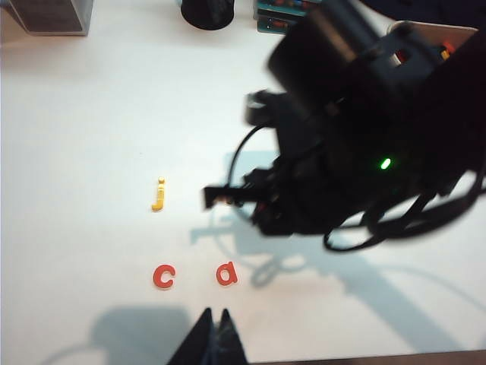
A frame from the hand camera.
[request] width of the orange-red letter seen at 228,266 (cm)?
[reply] 2.1 cm
